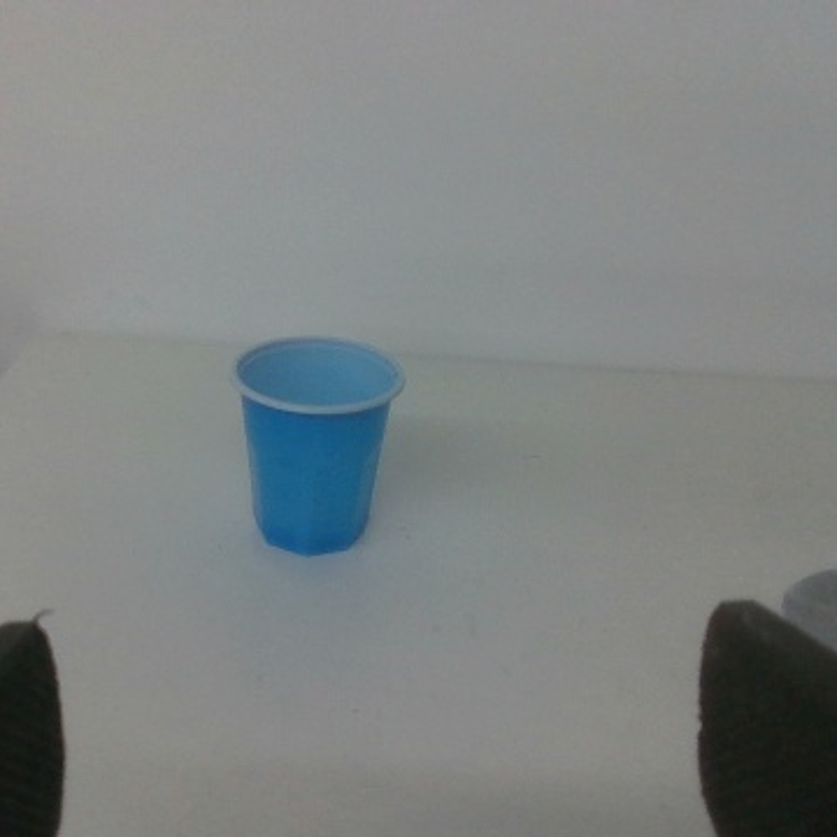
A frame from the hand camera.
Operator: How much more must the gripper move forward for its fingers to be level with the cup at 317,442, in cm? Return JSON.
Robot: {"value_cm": 29}
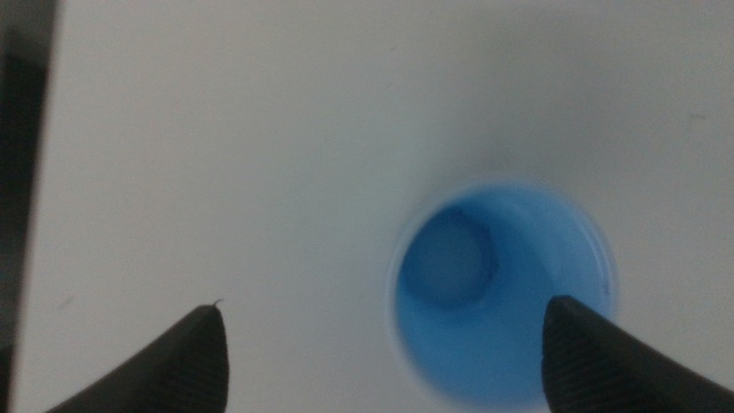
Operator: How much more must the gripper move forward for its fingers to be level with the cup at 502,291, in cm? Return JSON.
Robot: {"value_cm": 11}
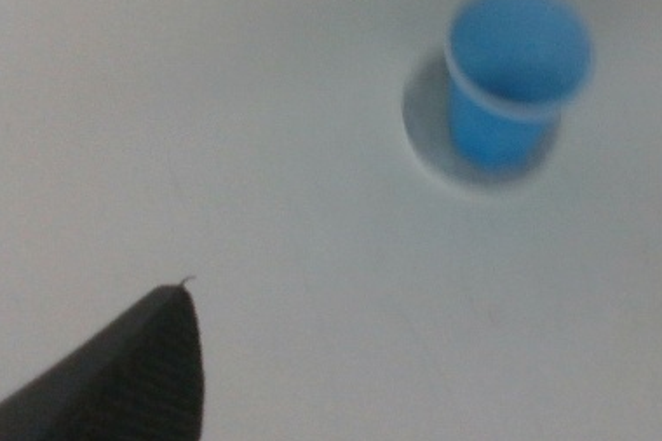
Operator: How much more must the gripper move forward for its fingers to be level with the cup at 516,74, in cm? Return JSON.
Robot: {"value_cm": 29}
